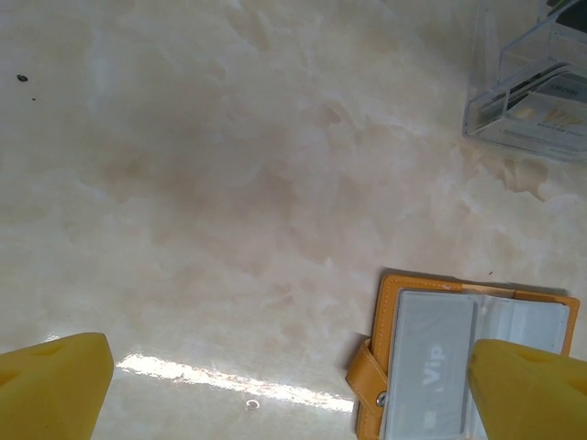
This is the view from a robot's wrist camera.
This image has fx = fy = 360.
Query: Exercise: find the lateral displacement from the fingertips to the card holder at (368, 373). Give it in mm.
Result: right by 45
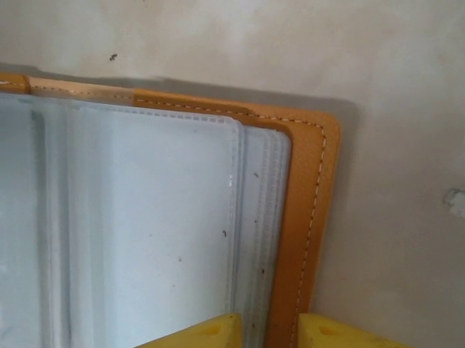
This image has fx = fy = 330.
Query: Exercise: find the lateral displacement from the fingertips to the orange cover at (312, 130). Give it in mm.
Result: right by 10
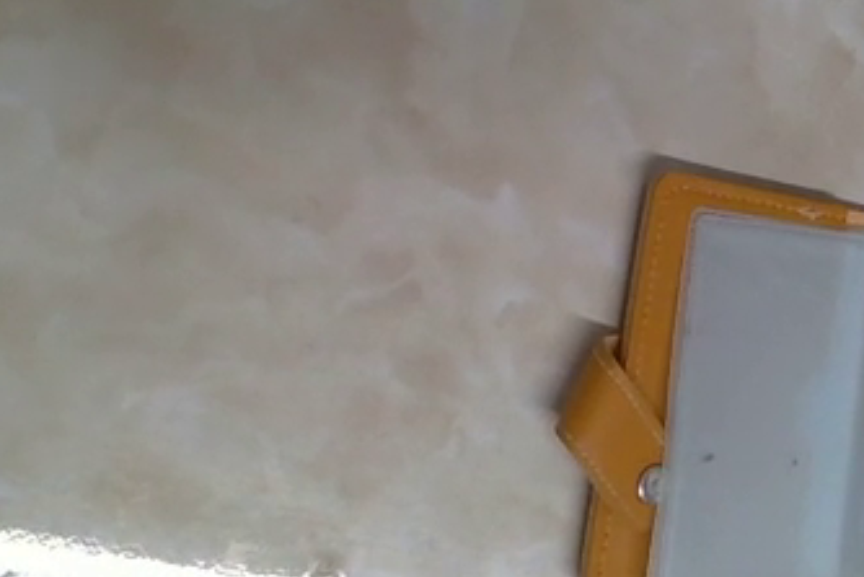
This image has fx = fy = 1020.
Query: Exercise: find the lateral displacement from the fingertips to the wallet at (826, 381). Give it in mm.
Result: right by 89
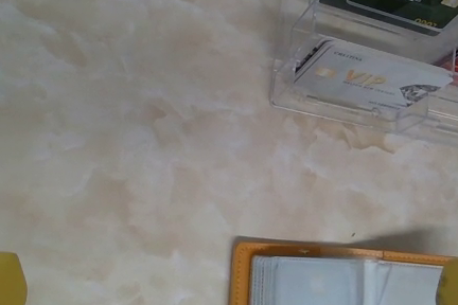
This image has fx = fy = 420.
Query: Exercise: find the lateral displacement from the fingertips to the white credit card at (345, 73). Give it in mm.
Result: right by 70
